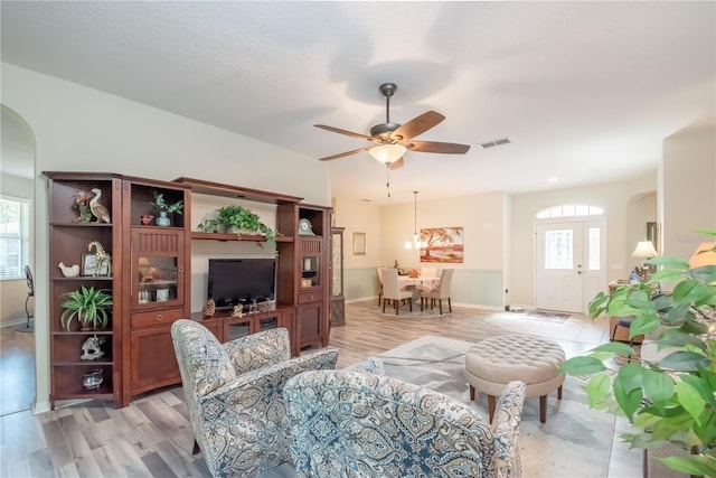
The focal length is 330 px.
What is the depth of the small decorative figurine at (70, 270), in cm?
283.4
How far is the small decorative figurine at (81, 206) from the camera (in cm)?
288.7
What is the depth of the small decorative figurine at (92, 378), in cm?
295.1
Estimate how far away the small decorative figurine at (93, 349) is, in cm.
296.9
